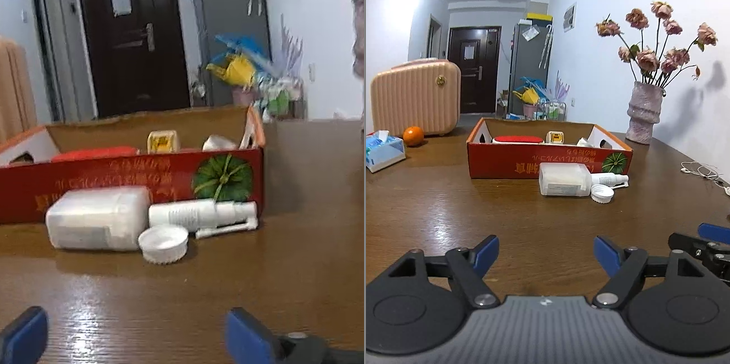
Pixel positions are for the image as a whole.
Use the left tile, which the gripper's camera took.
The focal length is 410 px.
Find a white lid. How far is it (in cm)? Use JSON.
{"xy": [164, 244], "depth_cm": 33.0}
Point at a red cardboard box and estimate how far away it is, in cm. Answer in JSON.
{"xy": [27, 190], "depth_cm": 42.0}
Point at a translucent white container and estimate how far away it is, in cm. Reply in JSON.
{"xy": [98, 218], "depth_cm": 34.4}
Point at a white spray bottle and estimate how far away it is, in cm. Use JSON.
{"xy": [203, 215], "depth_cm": 35.3}
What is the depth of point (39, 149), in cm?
58.8
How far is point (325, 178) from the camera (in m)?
0.451
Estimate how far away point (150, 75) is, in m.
4.684
